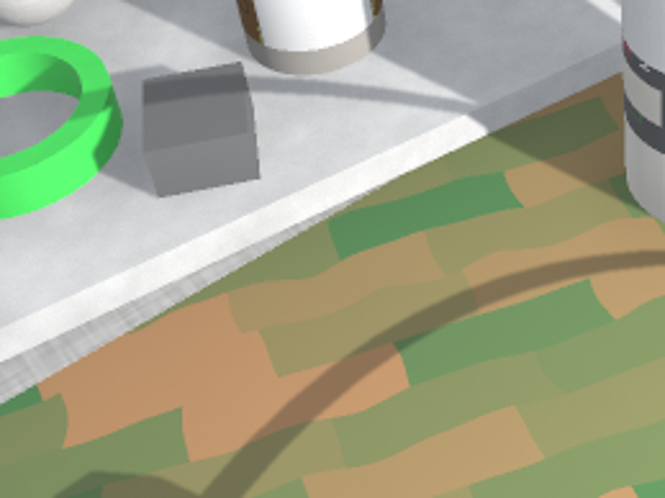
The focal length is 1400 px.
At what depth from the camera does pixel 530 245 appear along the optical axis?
59.4 centimetres

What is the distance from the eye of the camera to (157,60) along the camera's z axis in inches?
27.42

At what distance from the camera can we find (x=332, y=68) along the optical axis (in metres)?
0.668

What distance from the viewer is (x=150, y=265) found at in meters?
0.603

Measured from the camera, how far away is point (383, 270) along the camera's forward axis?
59.8 centimetres

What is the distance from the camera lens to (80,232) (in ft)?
2.031

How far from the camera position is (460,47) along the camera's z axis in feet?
2.187
